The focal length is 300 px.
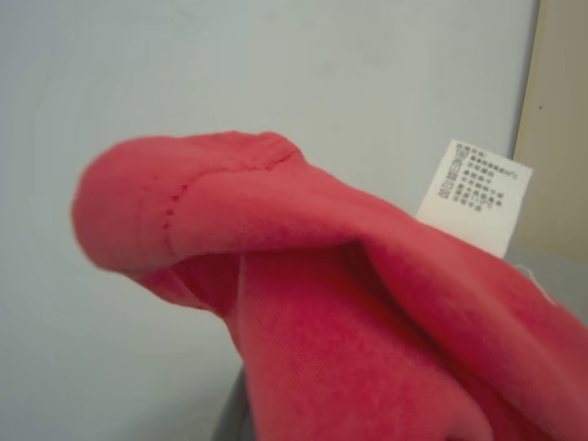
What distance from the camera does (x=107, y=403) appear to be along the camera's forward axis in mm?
378

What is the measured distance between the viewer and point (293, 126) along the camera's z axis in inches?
20.23

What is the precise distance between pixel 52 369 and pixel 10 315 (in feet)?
0.35

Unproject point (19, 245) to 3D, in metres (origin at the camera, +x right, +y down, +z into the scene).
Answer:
(-0.320, 0.029, 0.375)

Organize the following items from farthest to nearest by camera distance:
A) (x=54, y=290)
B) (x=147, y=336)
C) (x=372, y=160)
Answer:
(x=372, y=160)
(x=147, y=336)
(x=54, y=290)

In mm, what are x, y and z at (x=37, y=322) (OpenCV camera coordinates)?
(-333, 133, 416)

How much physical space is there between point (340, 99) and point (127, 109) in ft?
1.10

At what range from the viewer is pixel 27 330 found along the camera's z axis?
413 millimetres

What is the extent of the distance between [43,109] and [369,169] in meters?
0.52

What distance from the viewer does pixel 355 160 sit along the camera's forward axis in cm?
61.0

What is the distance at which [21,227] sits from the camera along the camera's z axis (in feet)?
1.21

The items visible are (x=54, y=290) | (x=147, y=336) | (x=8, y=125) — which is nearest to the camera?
(x=8, y=125)

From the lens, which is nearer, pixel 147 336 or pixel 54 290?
pixel 54 290

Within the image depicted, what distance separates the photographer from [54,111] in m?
0.35

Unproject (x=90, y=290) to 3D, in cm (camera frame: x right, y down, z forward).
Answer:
(-27.8, 9.7, 44.1)

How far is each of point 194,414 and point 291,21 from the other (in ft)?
1.74

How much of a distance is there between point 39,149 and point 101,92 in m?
0.09

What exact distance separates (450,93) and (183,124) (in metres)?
0.58

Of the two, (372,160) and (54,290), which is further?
(372,160)

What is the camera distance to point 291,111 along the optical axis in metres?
0.50

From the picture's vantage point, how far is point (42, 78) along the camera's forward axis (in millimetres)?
333

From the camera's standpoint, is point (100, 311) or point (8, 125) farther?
point (100, 311)

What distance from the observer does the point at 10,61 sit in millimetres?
314
